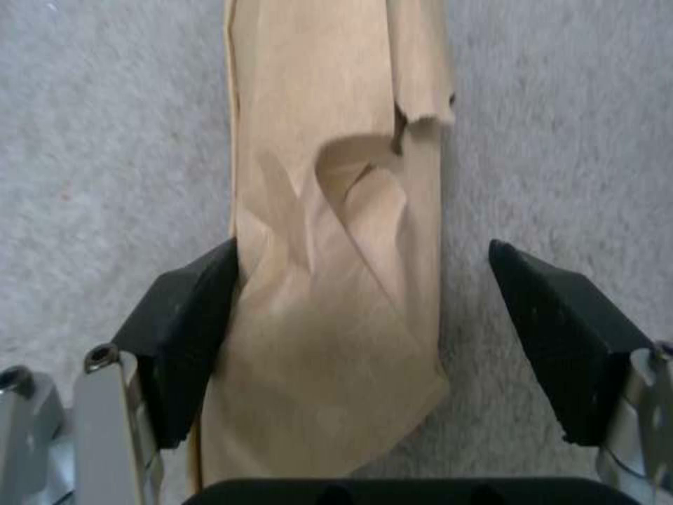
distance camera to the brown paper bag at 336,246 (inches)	4
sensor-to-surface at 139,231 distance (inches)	6
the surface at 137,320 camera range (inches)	3
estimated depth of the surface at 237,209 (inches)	5
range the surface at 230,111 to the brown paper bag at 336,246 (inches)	3
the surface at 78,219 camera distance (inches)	6
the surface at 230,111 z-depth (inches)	6
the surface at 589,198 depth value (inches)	6
